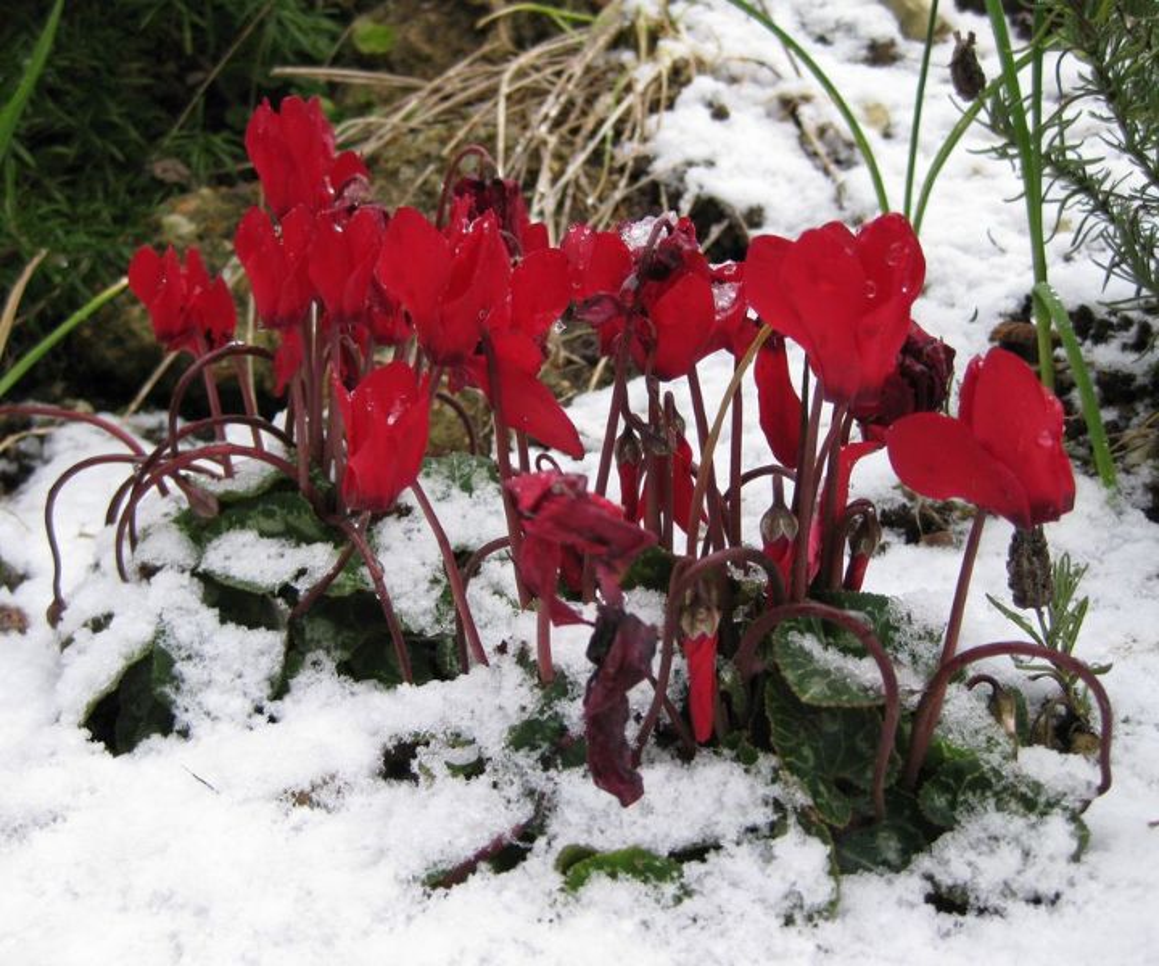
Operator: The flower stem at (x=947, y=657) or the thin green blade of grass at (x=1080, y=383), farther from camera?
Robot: the thin green blade of grass
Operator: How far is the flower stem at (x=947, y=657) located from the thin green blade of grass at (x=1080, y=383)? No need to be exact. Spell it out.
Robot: one hundred twenty-one millimetres
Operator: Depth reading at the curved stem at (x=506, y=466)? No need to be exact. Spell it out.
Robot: four hundred twelve millimetres
